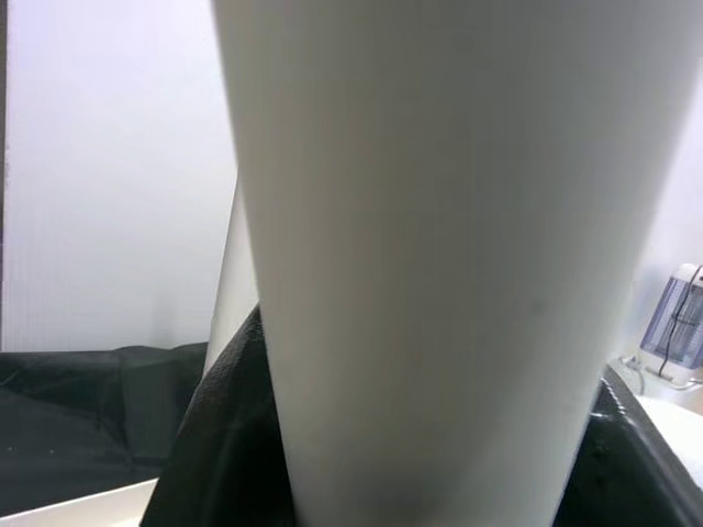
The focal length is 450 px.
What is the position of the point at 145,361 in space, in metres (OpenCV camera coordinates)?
(-0.270, 0.128, 0.566)

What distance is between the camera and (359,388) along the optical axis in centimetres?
6.1

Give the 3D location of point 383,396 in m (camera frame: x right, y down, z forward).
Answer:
(0.004, 0.018, 0.060)

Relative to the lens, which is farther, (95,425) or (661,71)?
(95,425)

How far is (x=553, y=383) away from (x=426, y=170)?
0.116 ft

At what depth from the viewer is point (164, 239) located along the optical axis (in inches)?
21.77

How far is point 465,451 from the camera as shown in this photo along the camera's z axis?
63mm

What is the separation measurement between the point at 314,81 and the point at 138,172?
1.777 ft

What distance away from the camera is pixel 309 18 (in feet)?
0.15

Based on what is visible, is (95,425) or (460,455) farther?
(95,425)

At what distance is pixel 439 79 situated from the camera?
4.6cm

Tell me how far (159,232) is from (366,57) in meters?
0.56

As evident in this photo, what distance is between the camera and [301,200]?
0.178ft

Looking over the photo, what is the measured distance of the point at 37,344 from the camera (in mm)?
503

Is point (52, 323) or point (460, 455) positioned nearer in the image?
point (460, 455)

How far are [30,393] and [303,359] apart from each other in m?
0.59

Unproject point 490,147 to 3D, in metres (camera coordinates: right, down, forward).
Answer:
(0.014, -0.012, 0.048)

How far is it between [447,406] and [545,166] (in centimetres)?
3.3

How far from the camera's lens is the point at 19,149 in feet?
1.50

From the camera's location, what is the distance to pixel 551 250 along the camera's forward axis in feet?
0.17
